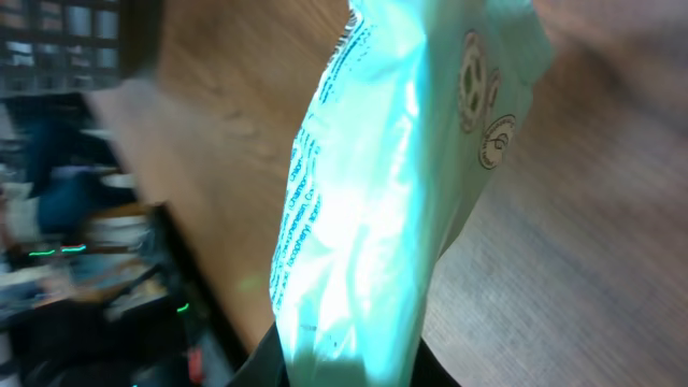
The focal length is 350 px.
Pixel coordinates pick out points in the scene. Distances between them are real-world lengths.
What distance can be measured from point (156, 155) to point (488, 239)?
404mm

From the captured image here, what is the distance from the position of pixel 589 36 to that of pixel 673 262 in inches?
3.47

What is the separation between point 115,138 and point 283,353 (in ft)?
1.89

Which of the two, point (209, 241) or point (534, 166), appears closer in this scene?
point (534, 166)

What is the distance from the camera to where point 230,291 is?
35.4 centimetres

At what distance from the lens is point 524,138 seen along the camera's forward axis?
150mm

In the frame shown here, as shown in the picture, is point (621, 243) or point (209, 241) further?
point (209, 241)

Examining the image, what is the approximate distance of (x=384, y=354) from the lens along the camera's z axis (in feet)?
0.21

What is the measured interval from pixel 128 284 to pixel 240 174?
0.18 m

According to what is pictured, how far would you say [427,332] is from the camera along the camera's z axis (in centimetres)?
20.0

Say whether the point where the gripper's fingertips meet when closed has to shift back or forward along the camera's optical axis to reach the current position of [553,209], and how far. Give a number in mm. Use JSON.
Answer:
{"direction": "forward", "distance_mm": 52}

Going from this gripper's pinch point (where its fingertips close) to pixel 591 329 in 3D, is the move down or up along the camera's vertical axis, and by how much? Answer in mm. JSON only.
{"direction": "down", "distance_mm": 22}

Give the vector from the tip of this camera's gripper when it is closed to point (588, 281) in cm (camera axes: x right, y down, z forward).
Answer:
(10.2, 0.2, 4.7)

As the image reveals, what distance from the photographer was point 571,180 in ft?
0.46

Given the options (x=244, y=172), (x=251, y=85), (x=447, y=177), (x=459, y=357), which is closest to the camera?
(x=447, y=177)

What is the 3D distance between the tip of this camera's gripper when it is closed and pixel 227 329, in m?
0.31

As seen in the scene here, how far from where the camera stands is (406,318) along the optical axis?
65 millimetres

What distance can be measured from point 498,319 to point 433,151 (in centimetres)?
4.6

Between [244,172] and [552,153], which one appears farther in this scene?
[244,172]

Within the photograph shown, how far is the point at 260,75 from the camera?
0.27m

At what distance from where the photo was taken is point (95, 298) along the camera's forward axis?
31.0cm

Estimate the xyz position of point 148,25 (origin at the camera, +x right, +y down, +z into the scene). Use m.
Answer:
(-0.204, -0.177, 0.367)

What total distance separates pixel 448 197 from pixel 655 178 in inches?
4.18

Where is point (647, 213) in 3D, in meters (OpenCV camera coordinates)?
(0.112, 0.008, 0.126)

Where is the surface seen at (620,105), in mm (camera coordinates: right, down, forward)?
(103, -32, 127)

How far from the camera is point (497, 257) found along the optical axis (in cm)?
16.6

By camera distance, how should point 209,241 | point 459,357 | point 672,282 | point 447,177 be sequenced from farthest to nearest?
1. point 209,241
2. point 459,357
3. point 672,282
4. point 447,177
